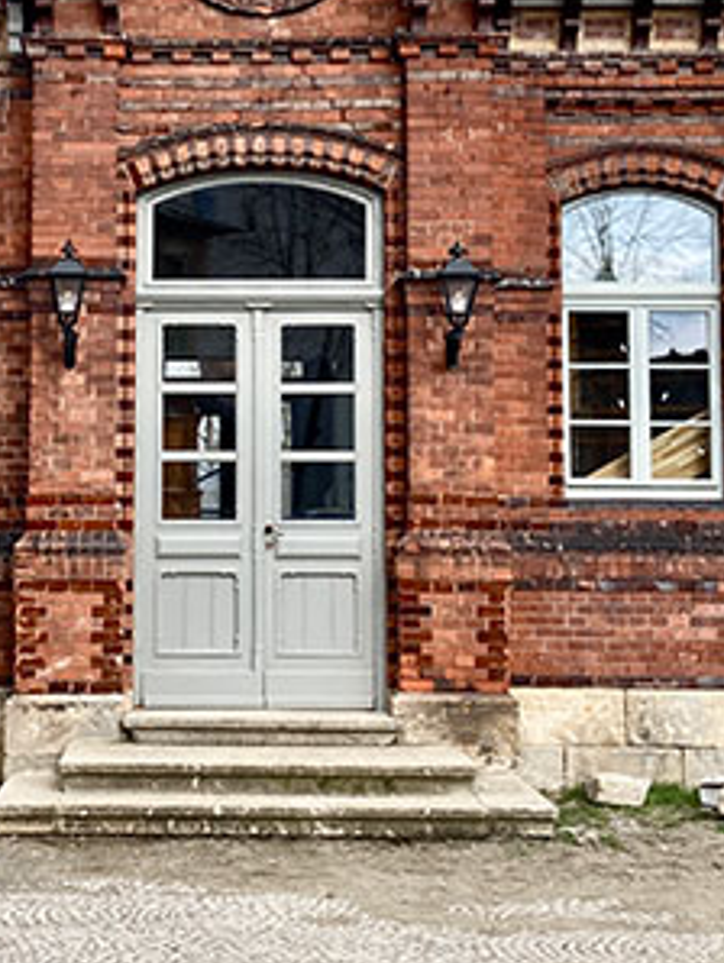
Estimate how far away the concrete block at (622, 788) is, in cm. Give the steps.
Endpoints: (586, 785), (649, 794)
Physical size: about 36.6 cm
Size in pixels = sqrt((649 - 586)^2 + (794 - 785)^2) = 64 px
Focal length: about 1800 px
Distance from the camera = focal length * physical size / size in pixels = 1800 * 36.6 / 64 = 1029.4 cm
